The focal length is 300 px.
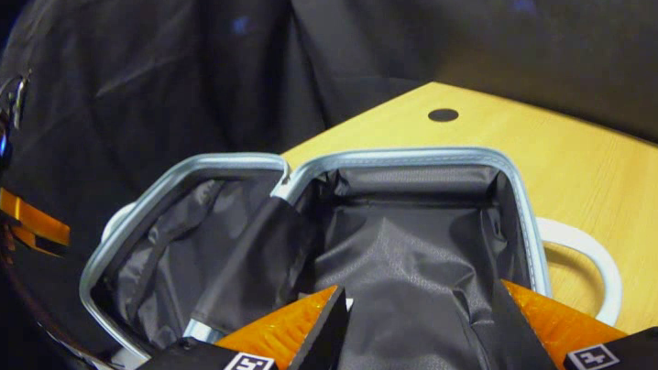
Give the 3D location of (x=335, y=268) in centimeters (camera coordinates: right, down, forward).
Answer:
(0.3, 9.0, 27.0)

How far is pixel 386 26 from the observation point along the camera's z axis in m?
0.578

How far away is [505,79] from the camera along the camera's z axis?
43.0cm

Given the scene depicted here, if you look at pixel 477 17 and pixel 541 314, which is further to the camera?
pixel 477 17

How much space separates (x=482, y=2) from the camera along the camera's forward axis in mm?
355

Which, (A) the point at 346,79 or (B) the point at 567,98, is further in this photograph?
(A) the point at 346,79

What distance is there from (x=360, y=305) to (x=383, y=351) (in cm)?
5.2

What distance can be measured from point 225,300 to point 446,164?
245mm

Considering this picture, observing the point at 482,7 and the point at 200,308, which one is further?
the point at 482,7

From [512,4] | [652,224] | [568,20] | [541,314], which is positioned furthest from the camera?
[512,4]

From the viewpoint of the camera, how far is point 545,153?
31.9 cm

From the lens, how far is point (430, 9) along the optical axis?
0.453 meters

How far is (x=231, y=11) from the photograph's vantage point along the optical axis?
661 mm

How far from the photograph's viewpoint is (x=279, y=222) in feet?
0.865

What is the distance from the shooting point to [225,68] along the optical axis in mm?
765

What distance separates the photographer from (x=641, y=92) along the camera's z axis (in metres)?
0.217

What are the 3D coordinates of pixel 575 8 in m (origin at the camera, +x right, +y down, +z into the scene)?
(0.327, -0.296, 0.231)

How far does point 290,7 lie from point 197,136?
0.514m

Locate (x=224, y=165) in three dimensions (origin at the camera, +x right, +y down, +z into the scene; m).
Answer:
(-0.151, -0.029, 0.400)

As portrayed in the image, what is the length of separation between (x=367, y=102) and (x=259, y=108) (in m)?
0.336

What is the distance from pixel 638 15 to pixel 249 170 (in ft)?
1.957

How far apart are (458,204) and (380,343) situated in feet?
0.576

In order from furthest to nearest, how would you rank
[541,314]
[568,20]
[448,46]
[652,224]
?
[448,46]
[568,20]
[652,224]
[541,314]
